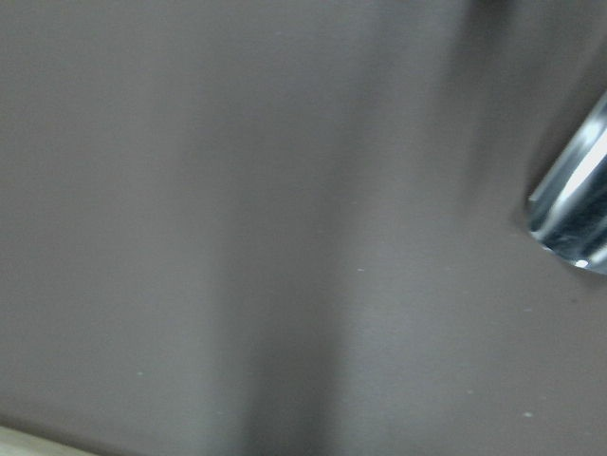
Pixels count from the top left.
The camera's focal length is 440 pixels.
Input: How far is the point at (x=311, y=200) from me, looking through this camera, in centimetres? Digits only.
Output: 28.3
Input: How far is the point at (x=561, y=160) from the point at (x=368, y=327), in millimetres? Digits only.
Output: 151
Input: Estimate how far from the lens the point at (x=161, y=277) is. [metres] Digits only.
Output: 0.308
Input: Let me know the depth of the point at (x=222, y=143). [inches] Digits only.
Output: 11.3
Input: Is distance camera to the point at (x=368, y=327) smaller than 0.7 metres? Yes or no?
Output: yes
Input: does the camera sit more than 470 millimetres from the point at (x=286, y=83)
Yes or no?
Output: no
